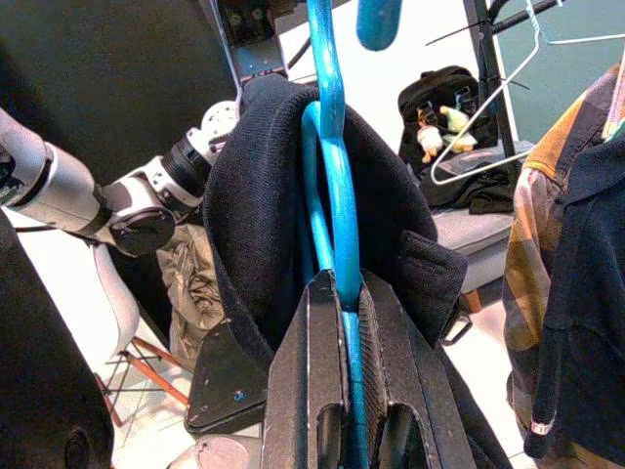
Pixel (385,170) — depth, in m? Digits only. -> 0.119
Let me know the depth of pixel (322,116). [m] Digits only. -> 0.095
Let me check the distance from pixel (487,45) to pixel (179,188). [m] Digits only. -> 0.607
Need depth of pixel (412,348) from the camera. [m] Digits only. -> 0.075
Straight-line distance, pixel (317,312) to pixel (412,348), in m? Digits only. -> 0.019
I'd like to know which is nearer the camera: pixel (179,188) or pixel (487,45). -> pixel (179,188)
